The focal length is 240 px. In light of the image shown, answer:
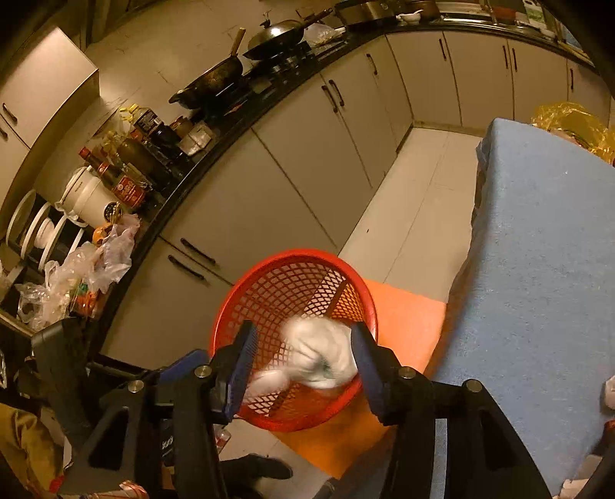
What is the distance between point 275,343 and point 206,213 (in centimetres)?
42.0

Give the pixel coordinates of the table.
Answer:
[538,268]

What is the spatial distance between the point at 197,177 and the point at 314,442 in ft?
2.048

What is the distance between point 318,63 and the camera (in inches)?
24.94

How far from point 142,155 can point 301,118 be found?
0.517 meters

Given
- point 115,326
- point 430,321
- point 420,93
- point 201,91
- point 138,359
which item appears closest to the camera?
point 430,321

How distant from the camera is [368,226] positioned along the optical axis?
115.1 cm

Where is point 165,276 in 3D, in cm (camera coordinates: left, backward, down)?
(36.6, -54.9, 3.0)

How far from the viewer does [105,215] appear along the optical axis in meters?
0.535

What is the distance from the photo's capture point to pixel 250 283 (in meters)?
0.309

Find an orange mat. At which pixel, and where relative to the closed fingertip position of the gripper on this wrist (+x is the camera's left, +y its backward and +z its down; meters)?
(404, 314), offset (-0.161, -0.219, 0.044)

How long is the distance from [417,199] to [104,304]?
1.340 m

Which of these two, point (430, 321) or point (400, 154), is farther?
point (400, 154)

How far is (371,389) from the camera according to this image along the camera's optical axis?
0.080 meters

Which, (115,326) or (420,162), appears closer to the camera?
(115,326)

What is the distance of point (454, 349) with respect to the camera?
0.158 meters

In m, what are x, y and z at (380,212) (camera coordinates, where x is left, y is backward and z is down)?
(-0.400, -1.158, -0.271)

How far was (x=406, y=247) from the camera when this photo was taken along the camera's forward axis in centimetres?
100.1

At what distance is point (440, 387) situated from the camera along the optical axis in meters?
0.067
